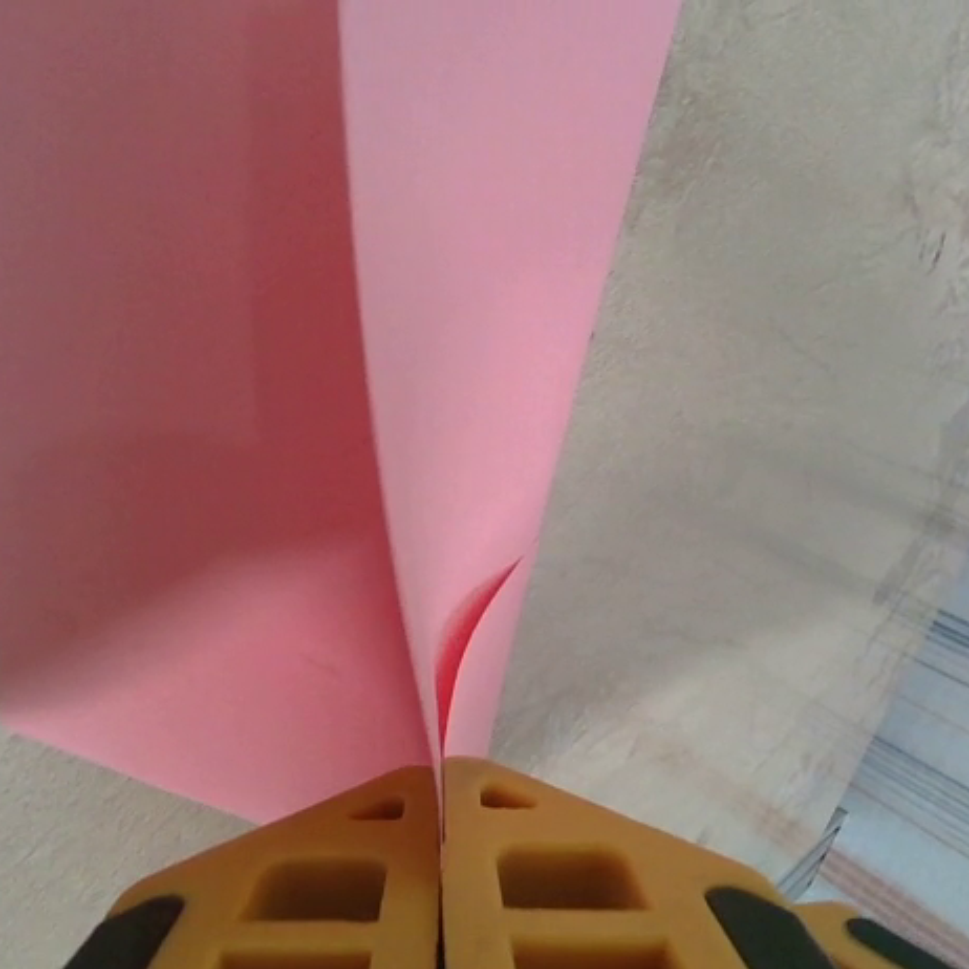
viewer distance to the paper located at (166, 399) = 88 millimetres.
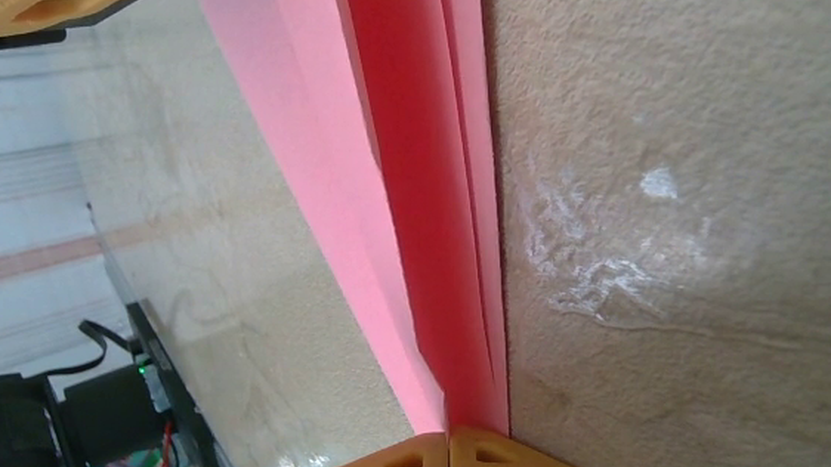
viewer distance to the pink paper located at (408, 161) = 82 millimetres.
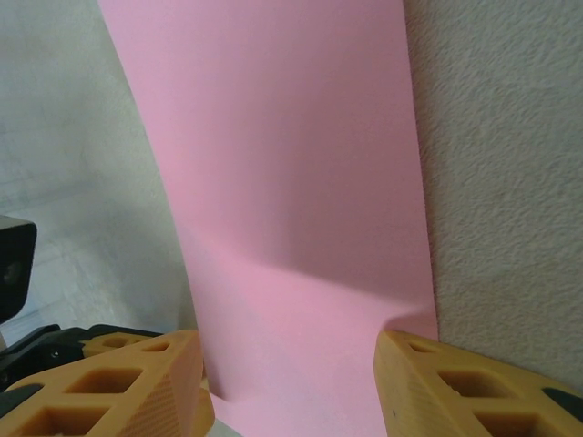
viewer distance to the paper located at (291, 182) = 96 millimetres.
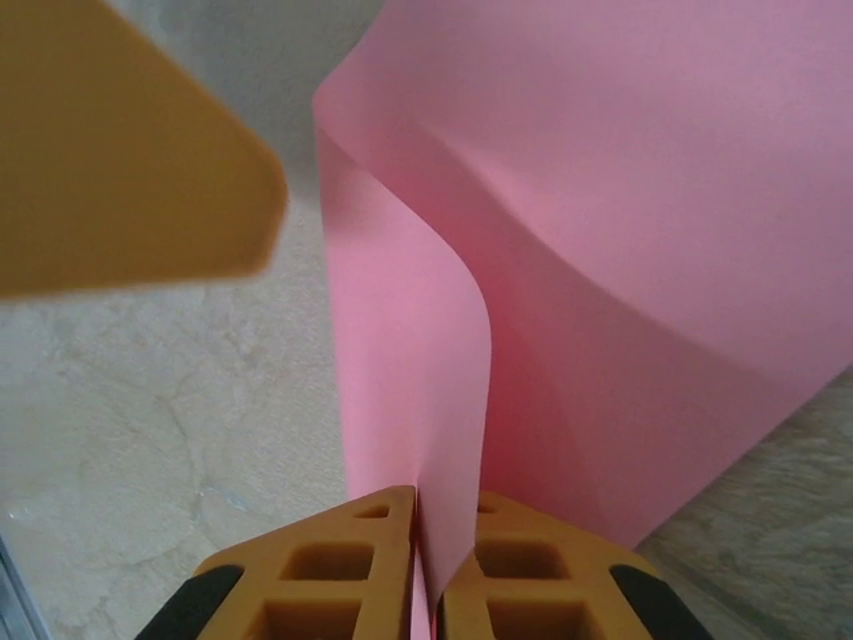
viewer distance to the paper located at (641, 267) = 79 millimetres.
